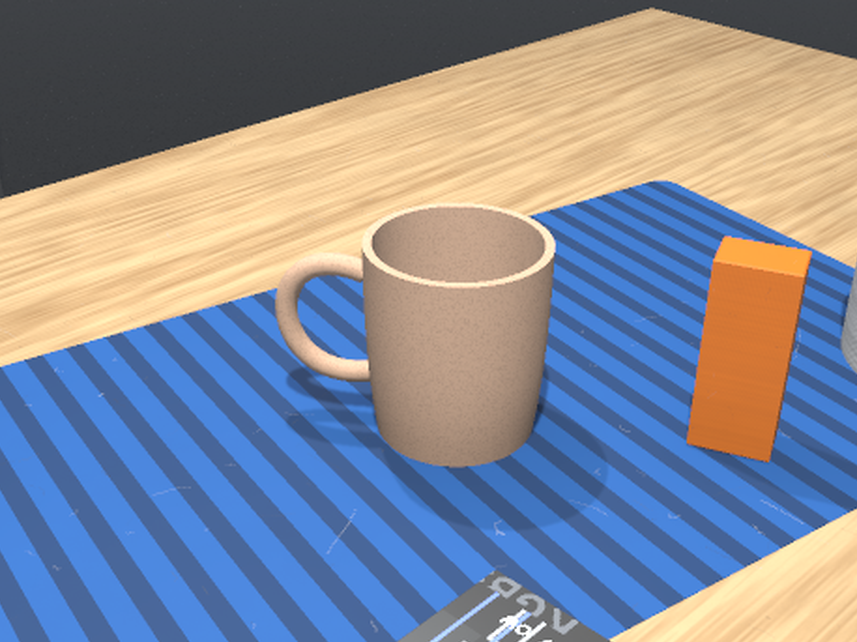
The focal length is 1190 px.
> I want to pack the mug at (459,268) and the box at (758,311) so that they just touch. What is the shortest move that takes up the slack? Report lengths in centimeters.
Approx. 6.4 cm
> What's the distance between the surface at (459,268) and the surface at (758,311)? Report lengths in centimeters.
Approx. 13.7 cm
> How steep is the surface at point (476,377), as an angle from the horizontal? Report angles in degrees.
Approx. 87 deg
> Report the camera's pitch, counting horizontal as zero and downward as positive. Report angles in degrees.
Approx. 30 deg
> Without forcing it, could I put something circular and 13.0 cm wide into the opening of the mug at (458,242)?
No
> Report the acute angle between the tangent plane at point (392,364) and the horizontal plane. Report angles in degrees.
Approx. 87 deg
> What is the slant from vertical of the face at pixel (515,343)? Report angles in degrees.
Approx. 2 deg
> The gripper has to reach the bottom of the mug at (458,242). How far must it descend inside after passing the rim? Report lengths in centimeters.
Approx. 8.3 cm
